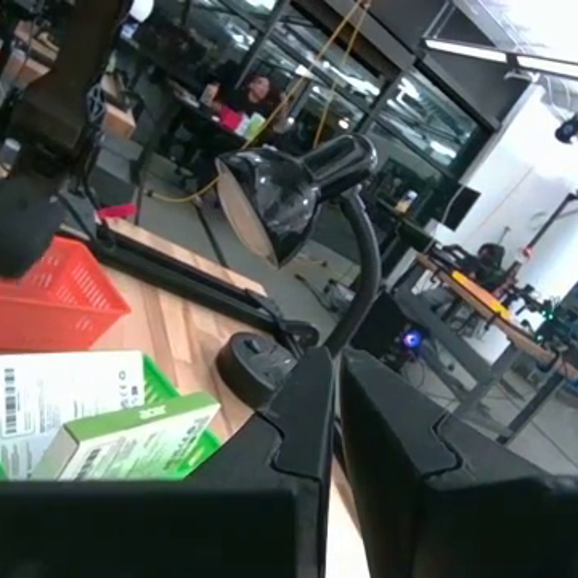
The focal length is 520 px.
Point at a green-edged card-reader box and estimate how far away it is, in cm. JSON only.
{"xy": [132, 442], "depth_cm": 28.8}
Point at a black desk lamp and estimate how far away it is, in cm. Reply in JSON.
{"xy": [275, 185], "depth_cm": 51.5}
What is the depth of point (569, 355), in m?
3.315
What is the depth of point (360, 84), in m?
4.193
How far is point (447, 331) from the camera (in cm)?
347.7
